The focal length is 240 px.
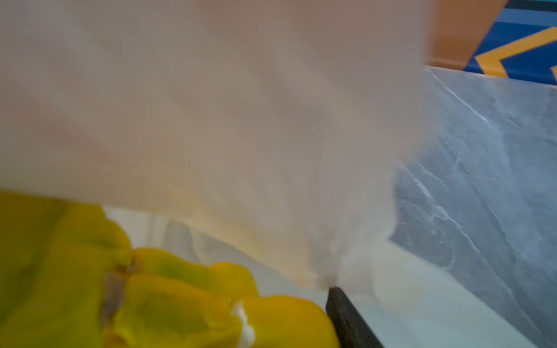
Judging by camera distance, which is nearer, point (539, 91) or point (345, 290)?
point (345, 290)

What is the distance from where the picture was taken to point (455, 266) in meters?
0.256

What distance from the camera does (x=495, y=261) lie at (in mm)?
254

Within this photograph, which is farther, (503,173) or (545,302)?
(503,173)

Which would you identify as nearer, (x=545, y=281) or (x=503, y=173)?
(x=545, y=281)

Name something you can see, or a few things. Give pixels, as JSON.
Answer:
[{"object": "draped film", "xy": [187, 86]}]

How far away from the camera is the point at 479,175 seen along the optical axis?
290 mm

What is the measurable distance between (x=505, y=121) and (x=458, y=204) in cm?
12.7

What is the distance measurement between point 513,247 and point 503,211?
0.034 m

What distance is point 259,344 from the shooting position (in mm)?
63

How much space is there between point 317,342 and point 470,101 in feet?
1.244

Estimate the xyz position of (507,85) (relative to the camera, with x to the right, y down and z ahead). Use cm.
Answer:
(30.0, -11.0, 33.4)

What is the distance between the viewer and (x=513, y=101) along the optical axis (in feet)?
1.060

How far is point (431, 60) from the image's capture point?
0.380 m

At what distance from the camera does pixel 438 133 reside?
0.317 metres

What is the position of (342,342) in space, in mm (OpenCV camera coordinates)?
(19, 47, 75)

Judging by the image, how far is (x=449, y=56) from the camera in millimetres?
368

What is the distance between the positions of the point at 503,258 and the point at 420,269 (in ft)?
0.258
